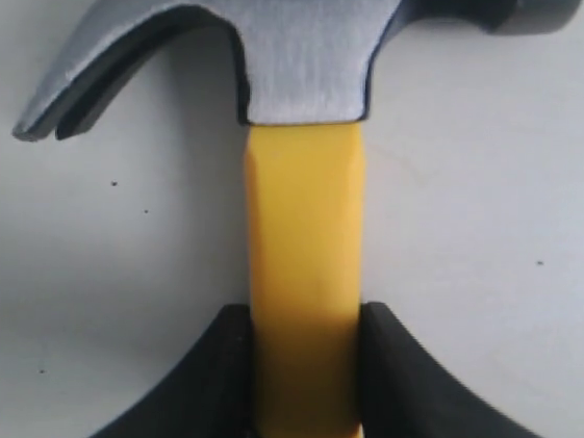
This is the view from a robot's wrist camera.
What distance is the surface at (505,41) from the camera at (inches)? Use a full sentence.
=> The camera is separated from the surface at (505,41) by 4.5 in.
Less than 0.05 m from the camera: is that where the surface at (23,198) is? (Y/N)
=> N.
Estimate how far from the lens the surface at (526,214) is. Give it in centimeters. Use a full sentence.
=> Measured from the camera, the surface at (526,214) is 12.3 cm away.
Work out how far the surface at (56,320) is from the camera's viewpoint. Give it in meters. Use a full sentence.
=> The distance from the camera to the surface at (56,320) is 0.133 m.
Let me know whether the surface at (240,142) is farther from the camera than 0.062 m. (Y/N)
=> Y.
